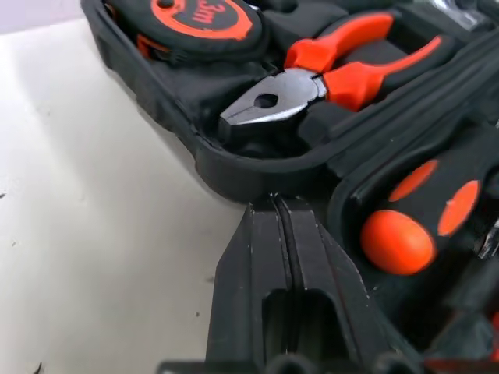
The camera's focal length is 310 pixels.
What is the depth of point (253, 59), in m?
0.131
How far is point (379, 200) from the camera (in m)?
0.101
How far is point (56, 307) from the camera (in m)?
0.085
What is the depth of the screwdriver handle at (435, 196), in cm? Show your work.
Physical span: about 2.3 cm
Opposite edges: (410, 174), (464, 222)
Span in pixels = sqrt((464 - 410)^2 + (222 - 174)^2) = 72 px
Depth = focal length * physical span / span in pixels = 310 * 2.3 / 72 = 9.9 cm
